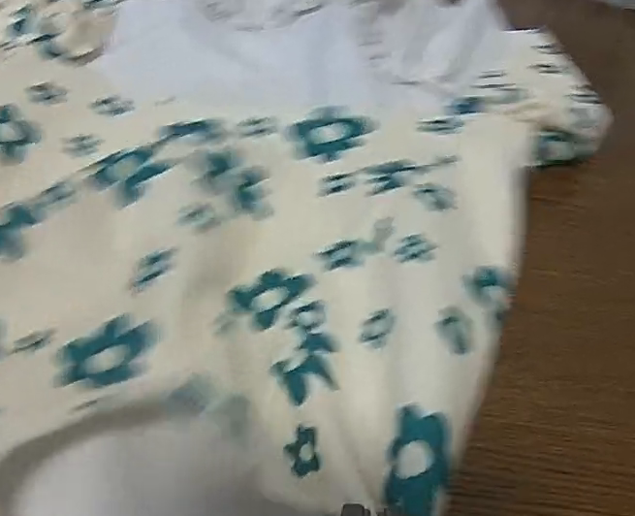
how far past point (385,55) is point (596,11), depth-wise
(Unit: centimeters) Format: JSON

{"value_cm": 13.6}

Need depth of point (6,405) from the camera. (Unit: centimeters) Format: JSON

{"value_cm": 19.2}

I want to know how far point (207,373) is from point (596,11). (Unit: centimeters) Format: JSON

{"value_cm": 43.6}

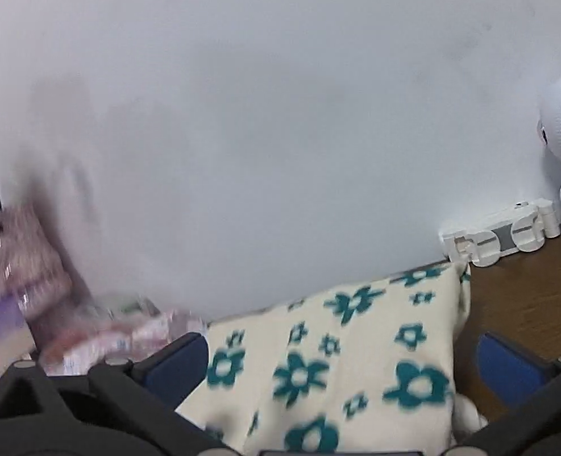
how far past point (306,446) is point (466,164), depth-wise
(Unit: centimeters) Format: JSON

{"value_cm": 18.4}

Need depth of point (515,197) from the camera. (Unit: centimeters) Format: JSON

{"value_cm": 32.5}

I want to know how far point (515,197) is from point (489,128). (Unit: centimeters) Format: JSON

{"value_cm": 6.5}

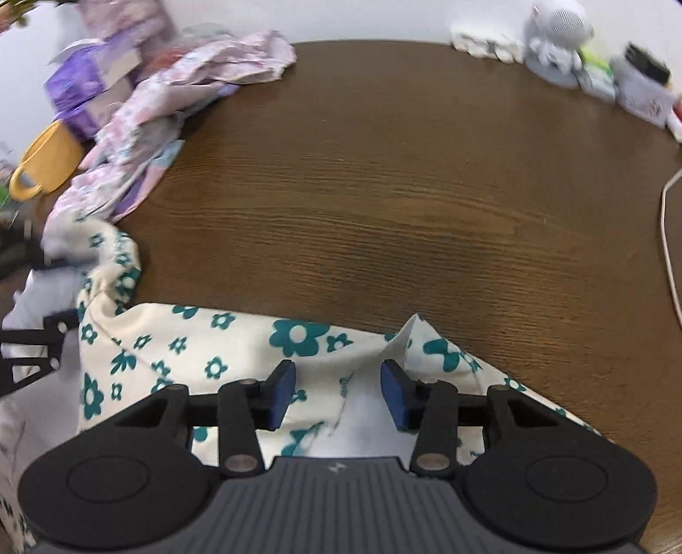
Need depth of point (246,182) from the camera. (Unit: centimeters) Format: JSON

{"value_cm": 27.3}

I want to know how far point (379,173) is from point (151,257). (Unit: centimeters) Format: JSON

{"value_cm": 20.6}

